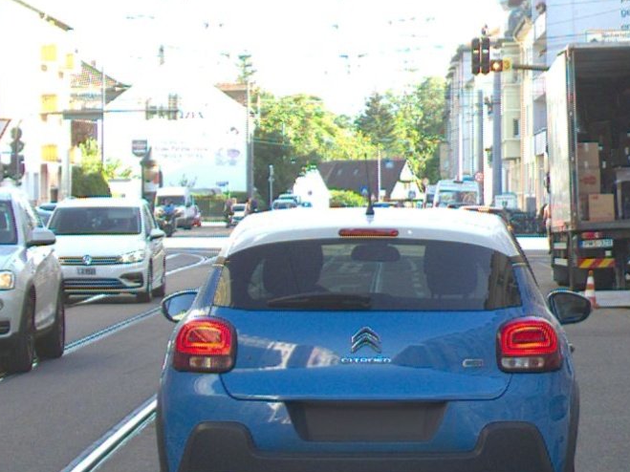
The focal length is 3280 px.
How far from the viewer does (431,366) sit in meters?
12.5

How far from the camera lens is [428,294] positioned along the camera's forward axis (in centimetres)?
1265

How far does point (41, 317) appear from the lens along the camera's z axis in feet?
95.6

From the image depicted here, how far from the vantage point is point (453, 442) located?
12.3 meters

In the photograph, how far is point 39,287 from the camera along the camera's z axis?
95.7 ft

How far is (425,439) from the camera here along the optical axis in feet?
40.7

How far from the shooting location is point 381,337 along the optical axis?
41.2ft

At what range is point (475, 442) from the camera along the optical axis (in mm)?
12395

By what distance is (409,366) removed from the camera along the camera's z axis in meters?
12.5
